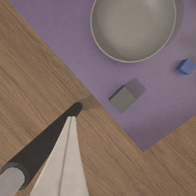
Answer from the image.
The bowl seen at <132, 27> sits 33 cm from the camera.
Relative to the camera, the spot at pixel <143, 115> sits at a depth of 36 cm.
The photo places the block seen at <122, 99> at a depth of 32 cm.
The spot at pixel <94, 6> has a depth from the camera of 29 cm.
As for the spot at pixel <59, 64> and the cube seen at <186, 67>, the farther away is the spot at pixel <59, 64>.
